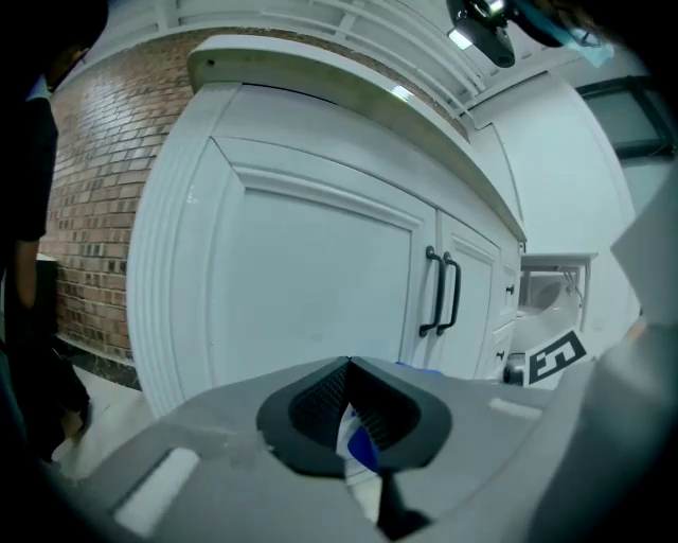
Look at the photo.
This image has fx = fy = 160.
nearer of the spot at pixel (314,133) and the spot at pixel (470,273) = The spot at pixel (314,133)
depth offset the spot at pixel (434,249) relative to the spot at pixel (261,307) = 85 millimeters
closest between the spot at pixel (440,342) and the spot at pixel (319,301) = The spot at pixel (319,301)
the spot at pixel (273,250) z distance from camera = 129 millimeters
range the spot at pixel (434,249) to the spot at pixel (319,301) = 176 millimeters
